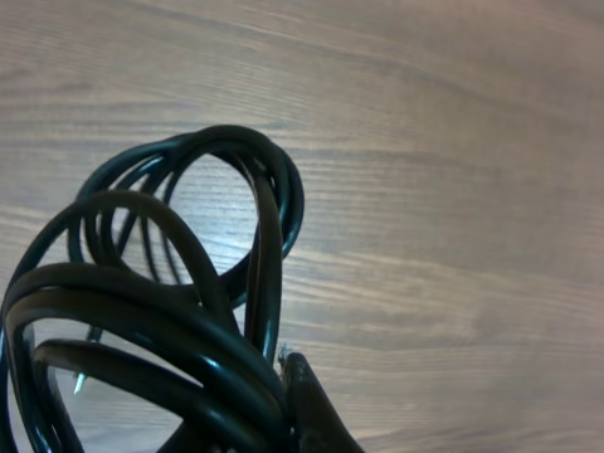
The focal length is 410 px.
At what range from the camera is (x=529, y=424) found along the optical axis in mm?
449

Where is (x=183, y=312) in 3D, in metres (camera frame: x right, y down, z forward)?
(-0.024, 0.017, 0.081)

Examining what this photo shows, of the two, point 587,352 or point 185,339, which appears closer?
point 185,339

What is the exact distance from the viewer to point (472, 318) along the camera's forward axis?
0.45 meters

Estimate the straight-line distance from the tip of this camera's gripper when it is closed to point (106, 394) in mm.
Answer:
280

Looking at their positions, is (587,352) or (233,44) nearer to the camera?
(233,44)

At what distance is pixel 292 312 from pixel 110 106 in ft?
0.81

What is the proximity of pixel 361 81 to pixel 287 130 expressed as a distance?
0.11 metres

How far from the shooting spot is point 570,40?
577mm

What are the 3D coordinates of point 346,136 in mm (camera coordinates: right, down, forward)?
(45, -93, 428)

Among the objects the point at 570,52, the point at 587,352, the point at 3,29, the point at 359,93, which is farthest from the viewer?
the point at 570,52

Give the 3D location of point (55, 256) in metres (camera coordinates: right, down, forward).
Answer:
(-0.205, 0.025, 0.324)

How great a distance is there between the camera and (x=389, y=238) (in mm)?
426

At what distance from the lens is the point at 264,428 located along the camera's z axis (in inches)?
2.96

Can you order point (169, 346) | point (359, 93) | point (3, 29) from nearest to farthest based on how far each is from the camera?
point (169, 346) < point (3, 29) < point (359, 93)

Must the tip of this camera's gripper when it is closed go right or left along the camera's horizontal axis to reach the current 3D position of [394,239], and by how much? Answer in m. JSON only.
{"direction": "right", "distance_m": 0.102}

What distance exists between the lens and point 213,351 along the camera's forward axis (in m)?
0.08

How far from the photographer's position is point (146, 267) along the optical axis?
1.115 ft

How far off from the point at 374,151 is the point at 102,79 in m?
0.27

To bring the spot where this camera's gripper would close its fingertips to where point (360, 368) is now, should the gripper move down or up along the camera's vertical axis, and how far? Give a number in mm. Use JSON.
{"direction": "down", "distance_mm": 100}

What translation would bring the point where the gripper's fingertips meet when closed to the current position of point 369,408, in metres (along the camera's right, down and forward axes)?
(0.071, 0.137, 0.293)

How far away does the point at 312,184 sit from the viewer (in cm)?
40.4

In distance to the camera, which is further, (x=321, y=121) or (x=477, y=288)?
(x=477, y=288)

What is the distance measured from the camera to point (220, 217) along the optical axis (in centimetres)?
36.7

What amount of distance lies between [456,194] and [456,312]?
0.13m

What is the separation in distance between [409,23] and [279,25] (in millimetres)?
162

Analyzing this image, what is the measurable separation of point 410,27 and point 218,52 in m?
0.23
